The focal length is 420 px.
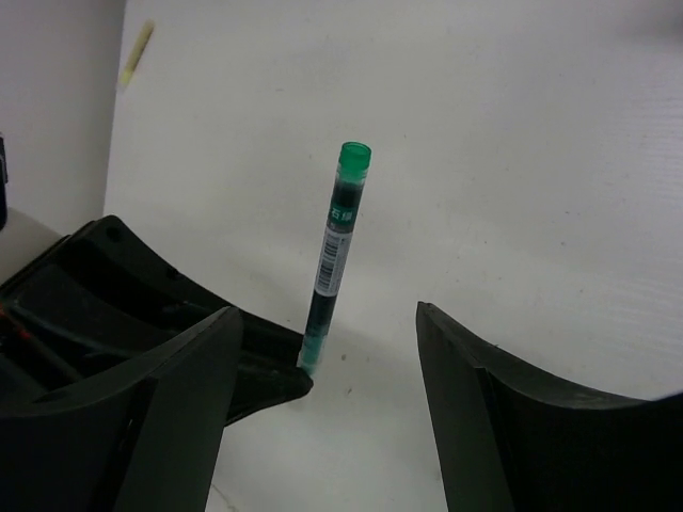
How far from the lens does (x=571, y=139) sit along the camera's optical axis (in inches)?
9.18

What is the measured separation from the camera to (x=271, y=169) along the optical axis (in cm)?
40.1

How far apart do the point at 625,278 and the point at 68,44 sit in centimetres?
79.0

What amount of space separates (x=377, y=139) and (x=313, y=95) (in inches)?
3.39

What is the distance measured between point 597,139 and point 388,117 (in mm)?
142

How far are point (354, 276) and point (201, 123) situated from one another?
11.27 inches

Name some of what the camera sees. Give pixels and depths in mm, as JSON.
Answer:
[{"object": "pen", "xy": [339, 240], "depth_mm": 141}]

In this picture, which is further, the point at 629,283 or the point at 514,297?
the point at 514,297

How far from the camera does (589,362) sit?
0.226m

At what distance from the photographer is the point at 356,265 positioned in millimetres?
332

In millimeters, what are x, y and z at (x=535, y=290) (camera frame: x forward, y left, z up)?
(245, -112, -18)

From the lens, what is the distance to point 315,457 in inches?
14.07

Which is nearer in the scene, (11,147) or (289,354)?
(289,354)

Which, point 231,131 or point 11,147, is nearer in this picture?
point 231,131

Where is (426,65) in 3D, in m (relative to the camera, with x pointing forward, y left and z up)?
(0.293, -0.058, 0.135)

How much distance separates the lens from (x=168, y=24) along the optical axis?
542 millimetres

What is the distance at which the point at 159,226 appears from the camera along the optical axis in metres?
0.544

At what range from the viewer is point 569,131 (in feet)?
0.768
